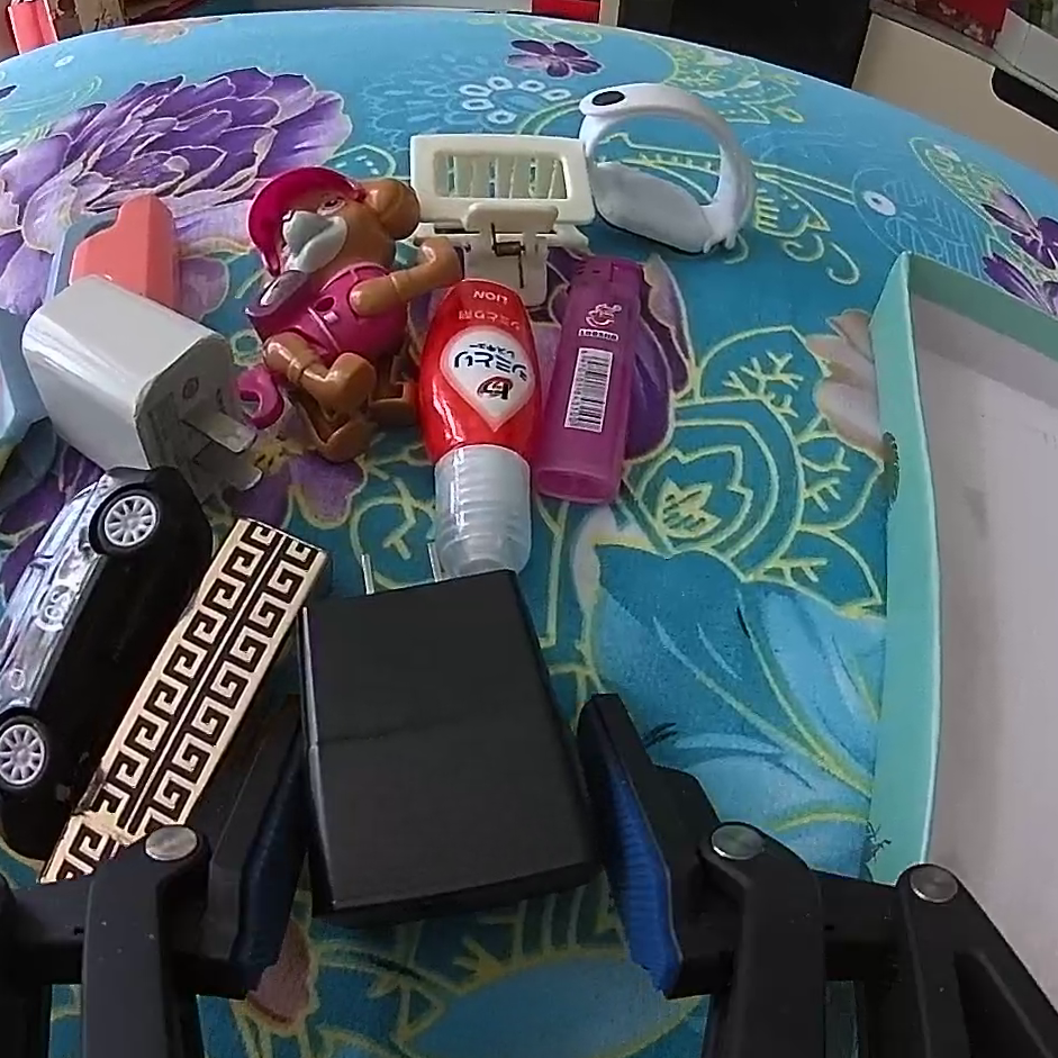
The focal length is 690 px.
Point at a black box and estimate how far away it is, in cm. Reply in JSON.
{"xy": [437, 743], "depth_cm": 9.6}
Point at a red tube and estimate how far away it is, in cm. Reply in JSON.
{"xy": [482, 406], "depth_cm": 14.0}
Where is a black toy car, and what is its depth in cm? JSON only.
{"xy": [89, 597], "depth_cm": 10.2}
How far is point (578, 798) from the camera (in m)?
0.090
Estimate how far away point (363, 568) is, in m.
0.140
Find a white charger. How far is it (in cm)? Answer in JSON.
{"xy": [123, 372], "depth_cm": 11.7}
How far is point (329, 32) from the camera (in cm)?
29.4
